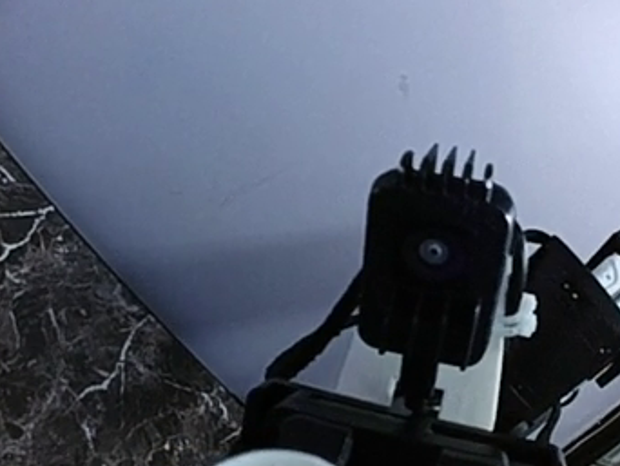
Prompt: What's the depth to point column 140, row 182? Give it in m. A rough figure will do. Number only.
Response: 0.76

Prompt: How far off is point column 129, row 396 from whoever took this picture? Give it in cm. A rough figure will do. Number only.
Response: 58

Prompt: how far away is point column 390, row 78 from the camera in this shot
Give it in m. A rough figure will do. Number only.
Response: 0.69

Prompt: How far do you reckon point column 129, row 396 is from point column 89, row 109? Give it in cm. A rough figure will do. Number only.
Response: 38

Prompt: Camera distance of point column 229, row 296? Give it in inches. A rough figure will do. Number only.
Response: 31

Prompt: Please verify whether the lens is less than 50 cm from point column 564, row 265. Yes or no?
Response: Yes

